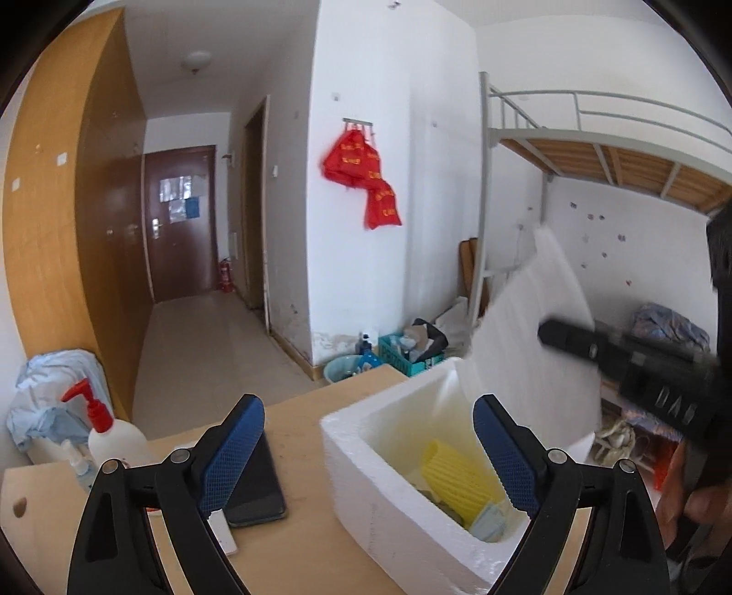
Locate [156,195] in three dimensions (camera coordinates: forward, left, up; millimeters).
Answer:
(2592, 2709, 1577)

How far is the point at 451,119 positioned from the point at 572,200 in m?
1.12

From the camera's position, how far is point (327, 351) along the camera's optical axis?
1.78 m

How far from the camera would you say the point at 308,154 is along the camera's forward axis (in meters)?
1.27

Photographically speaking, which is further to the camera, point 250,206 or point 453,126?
point 250,206

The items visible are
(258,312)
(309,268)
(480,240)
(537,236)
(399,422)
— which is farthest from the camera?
(258,312)

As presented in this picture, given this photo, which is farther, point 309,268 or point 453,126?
point 453,126

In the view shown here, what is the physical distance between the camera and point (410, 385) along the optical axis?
25.6cm

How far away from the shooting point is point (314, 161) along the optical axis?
130.1cm

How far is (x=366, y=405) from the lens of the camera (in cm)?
22.8

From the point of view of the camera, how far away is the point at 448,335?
1.96 m

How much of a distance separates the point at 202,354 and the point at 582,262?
305.4 centimetres

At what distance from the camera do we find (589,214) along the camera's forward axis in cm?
147.9

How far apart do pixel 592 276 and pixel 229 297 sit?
380.9 centimetres

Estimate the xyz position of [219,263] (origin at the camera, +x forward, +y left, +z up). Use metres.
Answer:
(3.451, 2.044, 0.757)

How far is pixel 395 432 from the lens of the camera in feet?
0.81

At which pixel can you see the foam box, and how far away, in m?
(366, 458), 0.175 m

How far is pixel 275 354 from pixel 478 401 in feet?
7.00
